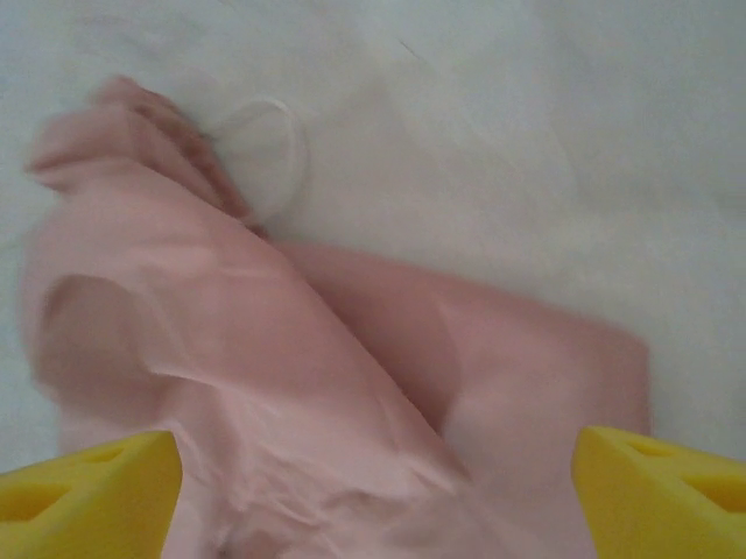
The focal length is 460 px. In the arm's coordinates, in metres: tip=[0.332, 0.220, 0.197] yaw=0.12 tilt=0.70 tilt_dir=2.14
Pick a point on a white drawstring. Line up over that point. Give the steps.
White drawstring: pixel (245, 113)
Spot straight below the gripper: (477, 394)
Error right in the picture ≈ -0.170 m
Error up in the picture ≈ 0.205 m
Picture right, in the arm's axes = (cos(yaw), sin(yaw)) = (cos(0.12), sin(0.12)) = (0.993, 0.120)
Picture up, in the arm's axes = (-sin(yaw), cos(yaw)) = (-0.120, 0.993)
Move = error right * picture right + error up * picture up = -0.170 * (0.993, 0.120) + 0.205 * (-0.120, 0.993) = (-0.193, 0.183) m
Goal = tip + move = (0.332, 0.220) + (-0.193, 0.183) = (0.139, 0.403) m
Length of the move = sqrt((-0.193)^2 + 0.183^2) = 0.266 m
Lined up already (within 0.02 m)? 0.266 >= 0.02, so no
